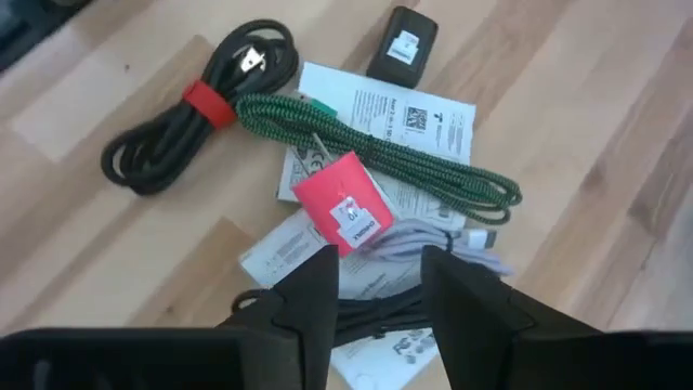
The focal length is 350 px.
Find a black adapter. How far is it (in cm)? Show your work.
Pixel: (397, 63)
Edges: (382, 39), (427, 59)
Size in the image = sqrt((427 - 382)**2 + (59 - 39)**2) = 49 px
True size ~ 2.9 cm
Distance = focal length * true size / size in the image = 350 * 2.9 / 49 = 20.7 cm
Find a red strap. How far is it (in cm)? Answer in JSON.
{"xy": [203, 98], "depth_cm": 18.4}
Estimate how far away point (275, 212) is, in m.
0.212
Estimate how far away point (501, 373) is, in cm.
6.2
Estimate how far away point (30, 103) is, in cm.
19.3
